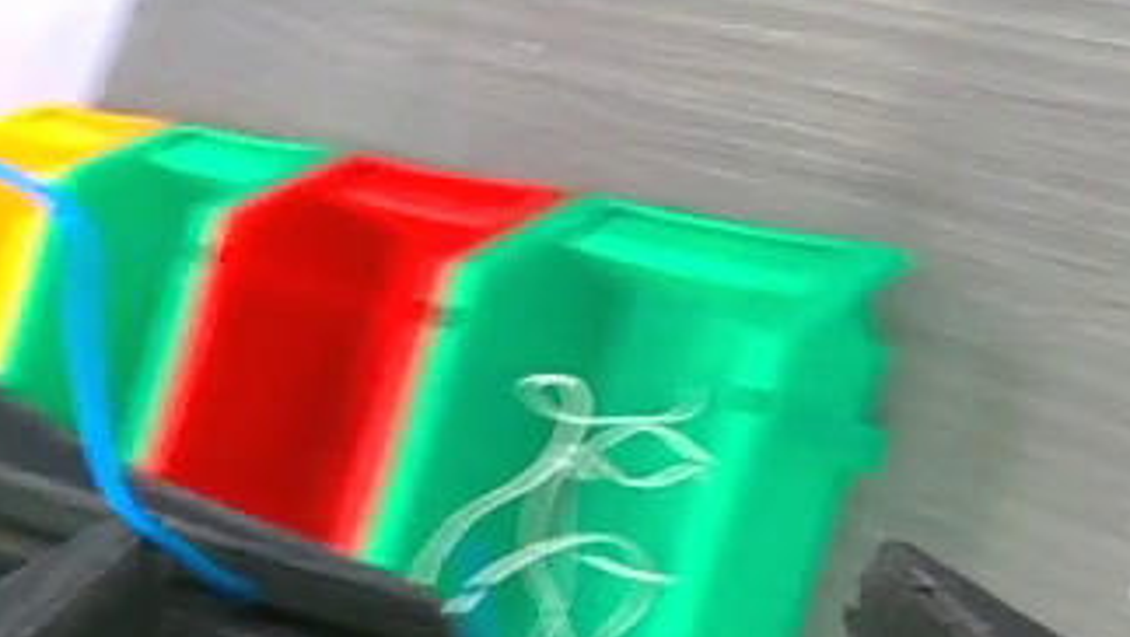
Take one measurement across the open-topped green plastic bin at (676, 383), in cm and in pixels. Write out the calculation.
Physical size: about 13.0 cm
Edge pixels: (414, 417), (830, 542)
Size in the image = sqrt((830 - 414)^2 + (542 - 417)^2) = 434 px
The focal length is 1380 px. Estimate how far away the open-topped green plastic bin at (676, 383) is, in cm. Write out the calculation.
Depth = focal length * physical size / size in the image = 1380 * 13.0 / 434 = 41.3 cm
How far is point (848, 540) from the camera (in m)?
0.408
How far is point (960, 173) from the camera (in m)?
0.410
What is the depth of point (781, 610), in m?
0.399
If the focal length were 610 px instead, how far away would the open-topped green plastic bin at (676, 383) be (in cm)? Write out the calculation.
Depth = focal length * physical size / size in the image = 610 * 13.0 / 434 = 18.3 cm
